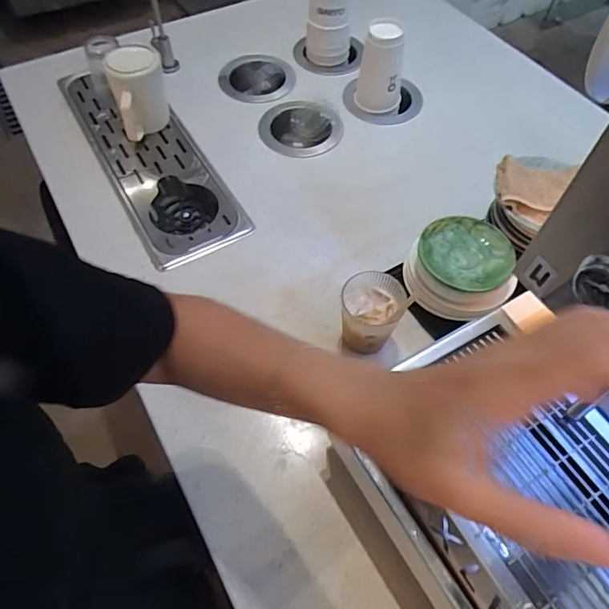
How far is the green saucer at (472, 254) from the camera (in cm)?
61.8
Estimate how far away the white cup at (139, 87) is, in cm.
81.7
